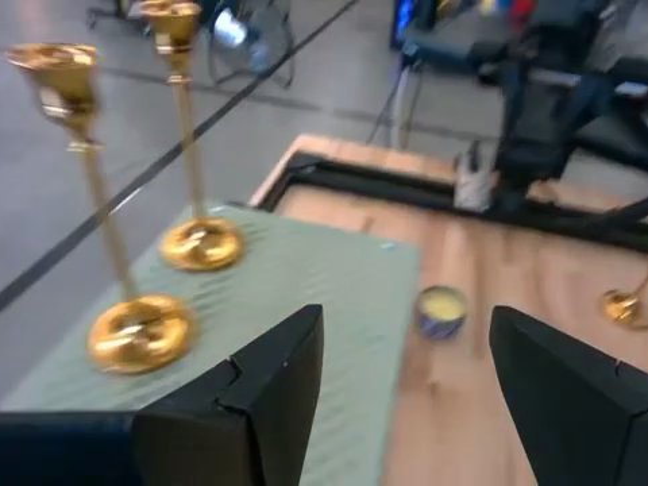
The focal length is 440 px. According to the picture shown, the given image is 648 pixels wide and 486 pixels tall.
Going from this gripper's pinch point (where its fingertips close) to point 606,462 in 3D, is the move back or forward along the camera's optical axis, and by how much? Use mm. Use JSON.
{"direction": "back", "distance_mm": 48}

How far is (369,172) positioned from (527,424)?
70.6 centimetres

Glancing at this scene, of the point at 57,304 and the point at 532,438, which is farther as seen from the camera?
the point at 57,304

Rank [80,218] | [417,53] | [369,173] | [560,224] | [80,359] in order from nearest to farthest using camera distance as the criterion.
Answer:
[80,359]
[560,224]
[369,173]
[417,53]
[80,218]

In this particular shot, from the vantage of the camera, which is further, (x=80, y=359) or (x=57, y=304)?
(x=57, y=304)

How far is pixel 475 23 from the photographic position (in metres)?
1.123

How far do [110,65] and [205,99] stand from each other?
34.44 inches

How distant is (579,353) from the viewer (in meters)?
0.074

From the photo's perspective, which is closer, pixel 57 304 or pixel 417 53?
pixel 417 53

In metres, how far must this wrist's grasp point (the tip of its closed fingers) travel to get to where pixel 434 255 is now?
0.542

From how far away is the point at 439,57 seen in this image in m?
0.996

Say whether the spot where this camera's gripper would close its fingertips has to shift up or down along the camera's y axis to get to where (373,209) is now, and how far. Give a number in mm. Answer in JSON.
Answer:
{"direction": "up", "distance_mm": 74}

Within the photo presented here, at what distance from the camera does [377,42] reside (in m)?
4.200

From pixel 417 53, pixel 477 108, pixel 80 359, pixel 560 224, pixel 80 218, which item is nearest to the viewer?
pixel 80 359

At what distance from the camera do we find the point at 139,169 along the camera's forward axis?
2327 mm

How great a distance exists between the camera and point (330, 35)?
424.6 cm

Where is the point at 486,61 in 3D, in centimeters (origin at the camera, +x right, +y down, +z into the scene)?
(17.9, -20.0, 46.3)

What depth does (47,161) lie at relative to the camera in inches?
92.03

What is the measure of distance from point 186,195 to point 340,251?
6.294 ft

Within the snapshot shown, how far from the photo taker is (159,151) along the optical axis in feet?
8.129

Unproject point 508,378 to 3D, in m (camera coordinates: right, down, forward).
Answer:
(0.041, 0.030, 0.092)

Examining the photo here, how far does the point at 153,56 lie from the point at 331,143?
10.559 feet

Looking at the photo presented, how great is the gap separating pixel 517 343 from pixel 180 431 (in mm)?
69

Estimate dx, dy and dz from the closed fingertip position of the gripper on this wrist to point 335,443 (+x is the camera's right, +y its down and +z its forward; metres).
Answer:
(-0.014, 0.102, 0.157)

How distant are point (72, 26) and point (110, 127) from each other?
74.74 inches

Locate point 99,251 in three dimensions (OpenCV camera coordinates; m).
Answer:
(-0.896, 0.035, 1.852)

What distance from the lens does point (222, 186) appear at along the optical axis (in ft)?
7.396
